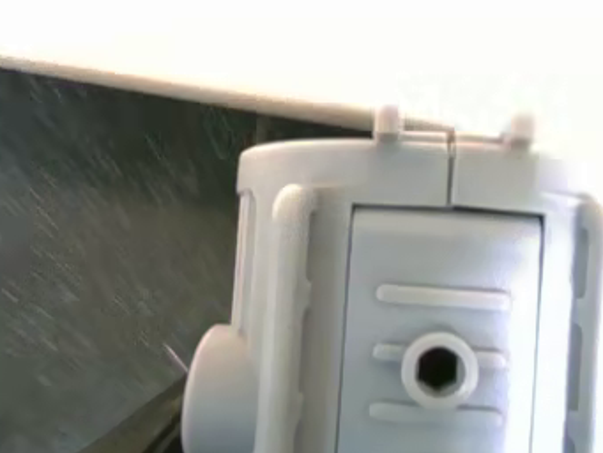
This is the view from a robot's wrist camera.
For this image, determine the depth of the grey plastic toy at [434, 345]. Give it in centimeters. 6.2
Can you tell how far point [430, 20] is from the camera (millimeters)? 127
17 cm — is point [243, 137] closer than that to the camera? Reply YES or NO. NO
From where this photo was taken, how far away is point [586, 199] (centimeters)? 6.1
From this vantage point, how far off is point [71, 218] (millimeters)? 228
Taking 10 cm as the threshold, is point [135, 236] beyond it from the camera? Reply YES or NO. YES
